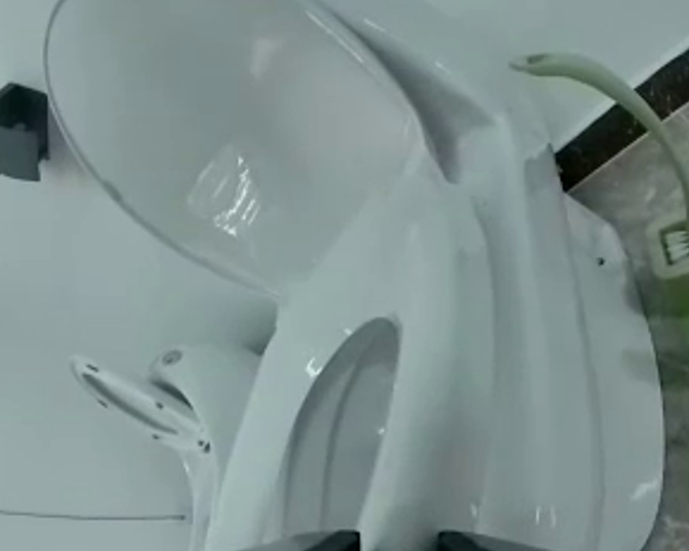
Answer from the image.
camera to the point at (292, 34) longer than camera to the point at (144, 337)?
no
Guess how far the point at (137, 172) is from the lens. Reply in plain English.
43.1 centimetres or so.
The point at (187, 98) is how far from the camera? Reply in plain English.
The camera is 35.2 centimetres from the point at (187, 98).
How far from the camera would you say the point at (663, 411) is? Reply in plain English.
Roughly 34.3 centimetres from the viewpoint.
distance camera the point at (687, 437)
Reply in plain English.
The camera is 30.1 centimetres from the point at (687, 437).
